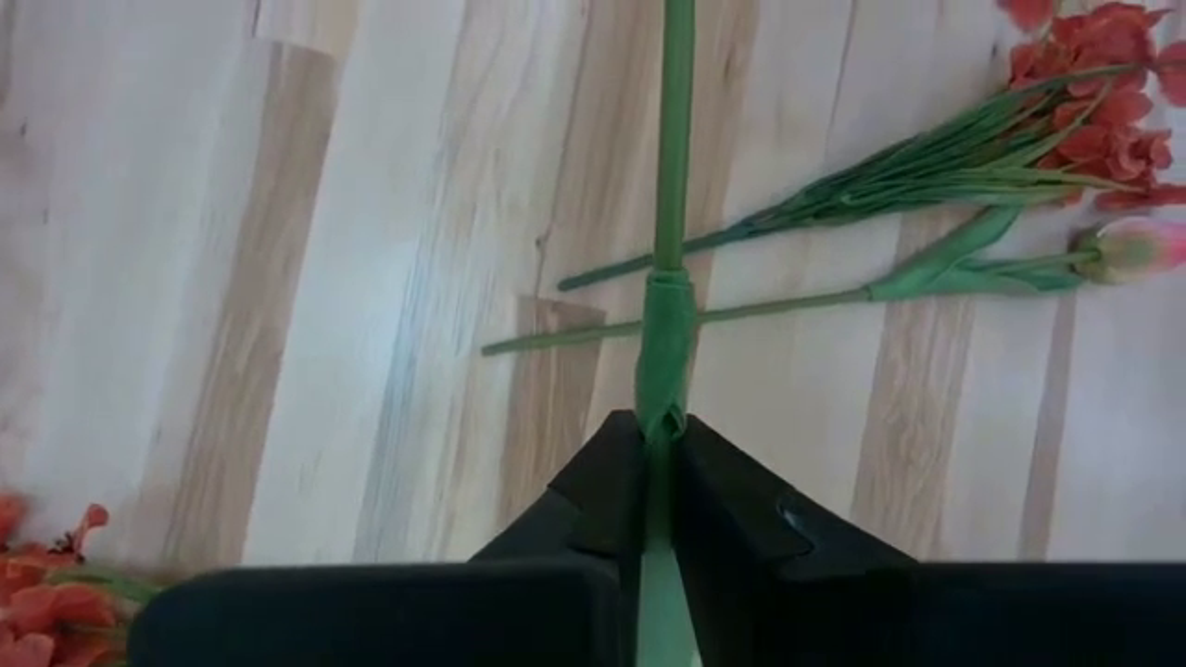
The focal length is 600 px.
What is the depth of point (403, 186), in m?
0.26
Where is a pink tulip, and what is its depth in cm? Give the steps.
Position in the image: (1138, 243)
Edges: (1130, 217), (1130, 280)
Size in the image = 280 - 217 = 63 px
Real size ≈ 3.0 cm
Depth = focal length · real size / size in the image = 600 · 3.0 / 63 = 28.6 cm
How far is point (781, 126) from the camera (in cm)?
28.0
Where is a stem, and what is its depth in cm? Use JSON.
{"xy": [619, 330], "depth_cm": 27.0}
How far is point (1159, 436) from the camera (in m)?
0.31
